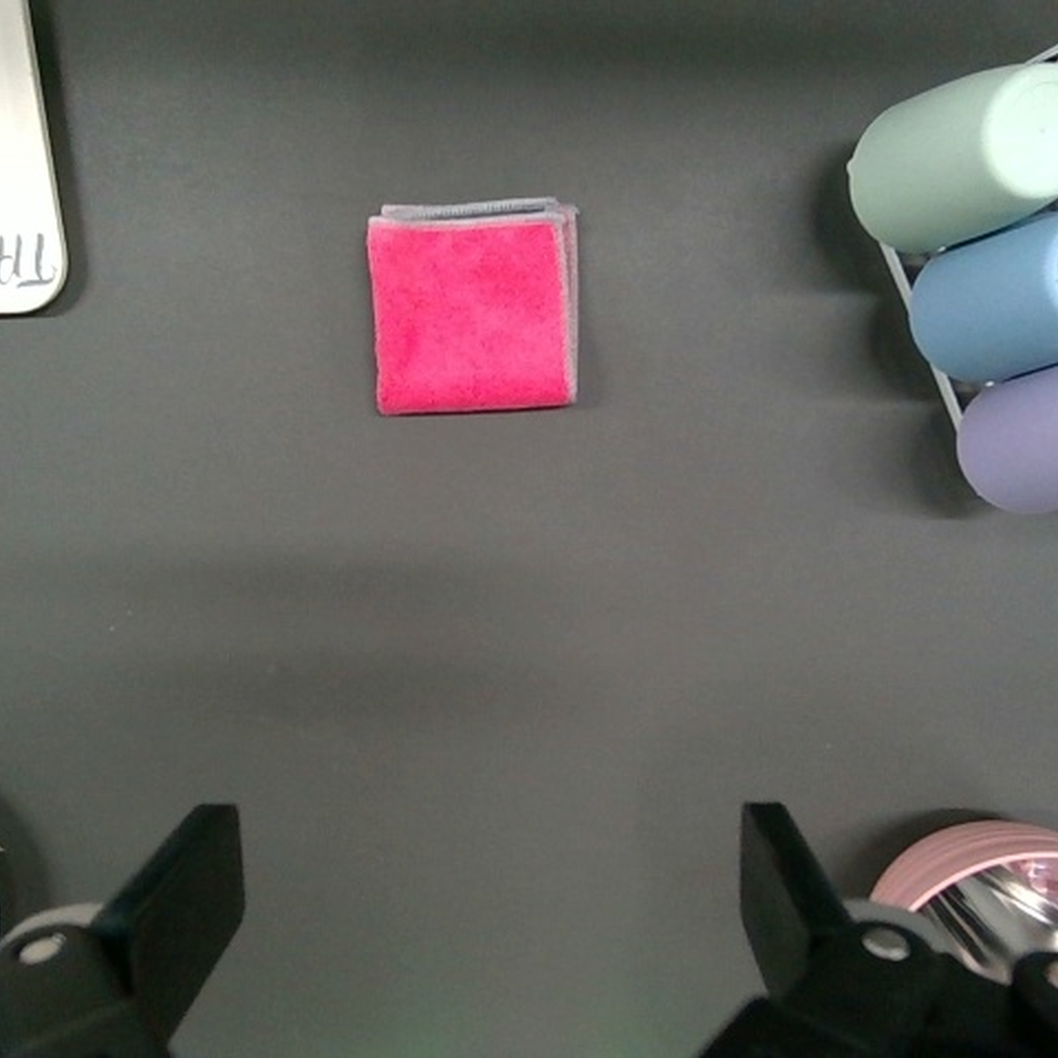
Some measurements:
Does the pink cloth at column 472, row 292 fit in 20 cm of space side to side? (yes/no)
yes
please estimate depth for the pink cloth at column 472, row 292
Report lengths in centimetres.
50.0 cm
